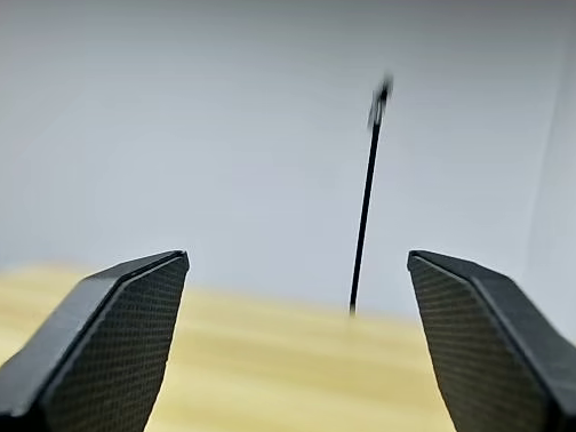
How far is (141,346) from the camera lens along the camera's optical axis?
7.4cm

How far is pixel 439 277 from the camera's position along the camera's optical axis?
7.7 centimetres

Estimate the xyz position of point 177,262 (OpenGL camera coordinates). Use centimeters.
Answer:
(-3.0, -1.3, -9.6)

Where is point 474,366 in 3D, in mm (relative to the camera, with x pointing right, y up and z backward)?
(36, -29, -63)

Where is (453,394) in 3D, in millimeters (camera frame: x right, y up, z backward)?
(36, -39, -72)

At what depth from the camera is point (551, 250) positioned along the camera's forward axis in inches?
40.00

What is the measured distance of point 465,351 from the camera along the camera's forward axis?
66mm

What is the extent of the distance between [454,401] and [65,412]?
0.241ft

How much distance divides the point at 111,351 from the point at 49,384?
0.012m

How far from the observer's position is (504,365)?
5.5 centimetres

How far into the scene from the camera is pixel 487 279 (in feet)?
0.219

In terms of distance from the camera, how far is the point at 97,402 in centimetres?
6.1

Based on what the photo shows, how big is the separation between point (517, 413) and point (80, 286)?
0.269ft

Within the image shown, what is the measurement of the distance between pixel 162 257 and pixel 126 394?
0.032 meters

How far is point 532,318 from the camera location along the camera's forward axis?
0.058 metres

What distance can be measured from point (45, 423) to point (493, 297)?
0.248 feet

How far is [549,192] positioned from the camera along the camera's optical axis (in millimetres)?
1013
